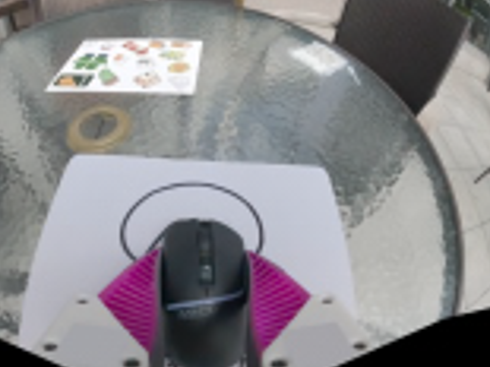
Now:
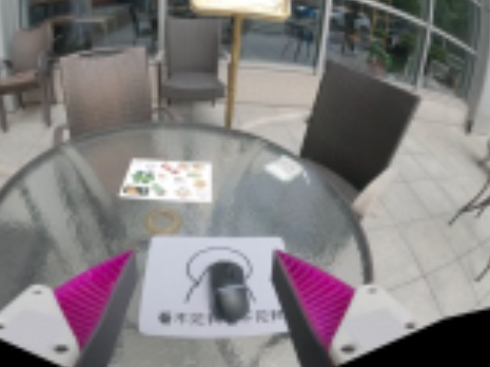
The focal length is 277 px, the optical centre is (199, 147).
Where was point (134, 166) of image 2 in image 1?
[83, 48]
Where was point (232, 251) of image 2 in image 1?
[220, 190]
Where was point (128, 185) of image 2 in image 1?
[63, 74]
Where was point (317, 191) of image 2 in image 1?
[372, 96]
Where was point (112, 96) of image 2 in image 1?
out of view
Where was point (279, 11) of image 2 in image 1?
out of view
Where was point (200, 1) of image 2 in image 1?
out of view
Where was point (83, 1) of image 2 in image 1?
out of view
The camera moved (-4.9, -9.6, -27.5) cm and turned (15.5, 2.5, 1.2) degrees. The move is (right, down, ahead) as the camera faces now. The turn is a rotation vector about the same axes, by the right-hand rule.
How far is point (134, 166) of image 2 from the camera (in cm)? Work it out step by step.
Same point in image 1: (83, 48)
Lens distortion: too large to triangulate
Depth by eye: about 73.0 cm
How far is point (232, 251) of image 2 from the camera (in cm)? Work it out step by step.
Same point in image 1: (220, 190)
Lens distortion: too large to triangulate
Depth by eye: about 50.6 cm
